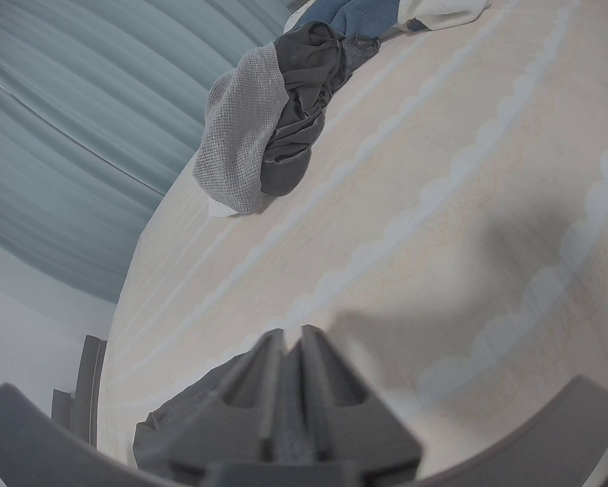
Between pixel 325,258 and pixel 290,252, the object deeper in the scene is pixel 290,252.
Pixel 400,285 appears at a camera distance of eleven centimetres.
The distance from the camera to pixel 429,392 is eight centimetres.
